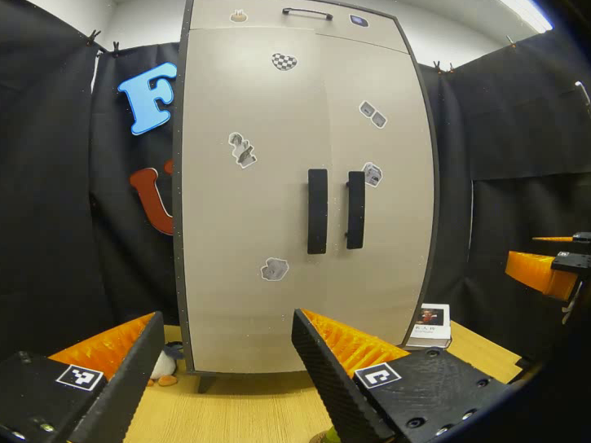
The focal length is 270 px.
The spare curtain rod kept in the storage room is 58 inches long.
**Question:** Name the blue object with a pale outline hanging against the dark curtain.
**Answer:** It is a large decorative letter F.

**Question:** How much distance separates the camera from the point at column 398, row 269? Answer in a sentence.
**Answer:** From the viewpoint of this photo, the point at column 398, row 269 is 49.0 centimeters away.

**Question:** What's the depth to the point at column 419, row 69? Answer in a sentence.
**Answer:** As far as I can tell, the point at column 419, row 69 is 44.0 centimeters from the camera.

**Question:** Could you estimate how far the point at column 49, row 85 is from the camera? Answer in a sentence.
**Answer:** The photo places the point at column 49, row 85 at a depth of 44.5 centimeters.

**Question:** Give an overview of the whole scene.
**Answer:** A tall beige cabinet with dark handles and several stickers stands on a wooden surface. Black curtains hang around it, with large decorative letters on the left. Black and orange gripper fingers reach in from the bottom of the view.

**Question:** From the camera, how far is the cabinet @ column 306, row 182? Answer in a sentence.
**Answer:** The cabinet @ column 306, row 182 sits 41.2 centimeters from the camera.

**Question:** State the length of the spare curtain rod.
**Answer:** 58 inches

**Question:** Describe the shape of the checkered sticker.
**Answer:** The checkered sticker is heart-shaped.

